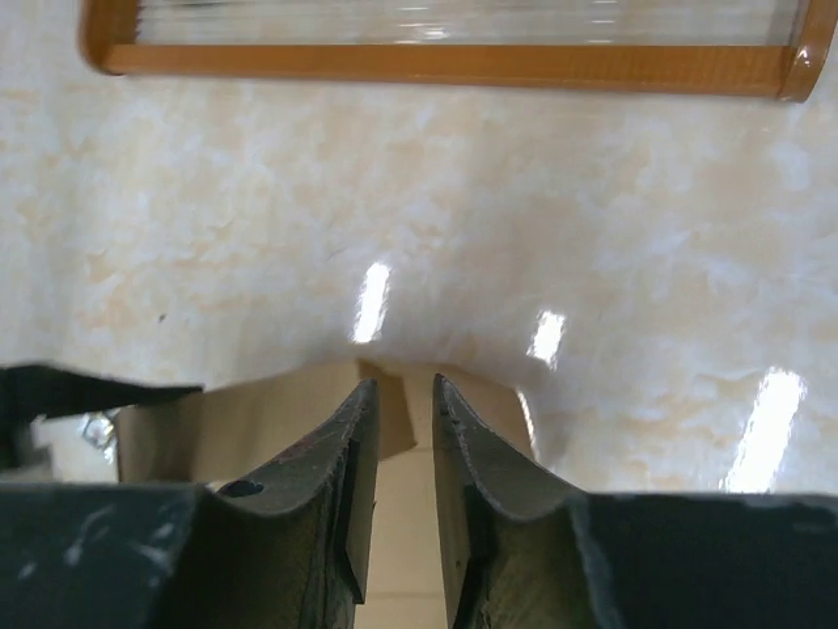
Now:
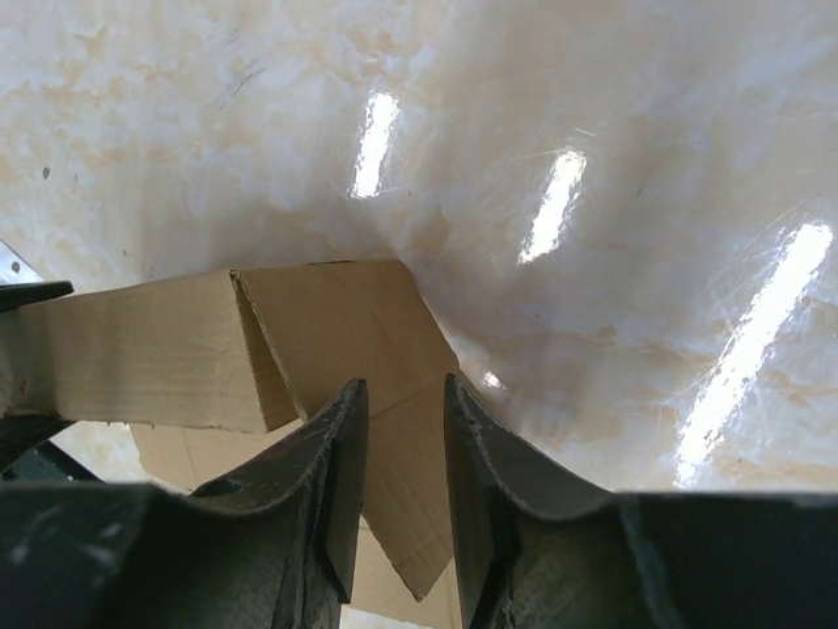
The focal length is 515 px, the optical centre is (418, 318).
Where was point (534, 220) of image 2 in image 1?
[535, 337]
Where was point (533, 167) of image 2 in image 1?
[532, 303]
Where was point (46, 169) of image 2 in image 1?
[162, 316]
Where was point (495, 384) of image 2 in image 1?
hidden
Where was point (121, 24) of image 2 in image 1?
[245, 219]
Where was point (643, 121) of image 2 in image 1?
[596, 274]
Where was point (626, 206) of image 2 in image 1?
[593, 325]
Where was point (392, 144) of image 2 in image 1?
[436, 293]
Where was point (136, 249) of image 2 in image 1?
[230, 373]
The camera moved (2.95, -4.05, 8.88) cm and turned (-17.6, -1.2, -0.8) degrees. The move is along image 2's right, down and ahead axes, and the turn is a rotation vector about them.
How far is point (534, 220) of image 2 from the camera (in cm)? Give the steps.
Match in image 1: (535, 337)
Lens distortion: small
Corrected for the turn = (535, 337) rotated by (17.6, 1.2, 0.8) degrees = (552, 177)
Disparity in y = 177 − 220 = -43 px
Pixels from centre = 177 − 318 = -141 px
Depth = (focal length × move down − pixels from centre × move ahead) / disparity = (515 × (-4.05) − (-141) × 8.88) / (-43) = (-2085.75 − (-1252.08)) / (-43) = -833.67 / (-43) = 19.4 cm
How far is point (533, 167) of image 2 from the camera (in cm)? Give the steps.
Match in image 1: (532, 303)
Lens distortion: small
Corrected for the turn = (532, 303) rotated by (17.6, 1.2, 0.8) degrees = (552, 139)
Disparity in y = 139 − 167 = -28 px
Pixels from centre = 139 − 318 = -179 px
Depth = (focal length × move down − pixels from centre × move ahead) / disparity = (515 × (-4.05) − (-179) × 8.88) / (-28) = (-2085.75 − (-1589.52)) / (-28) = -496.23 / (-28) = 17.7 cm
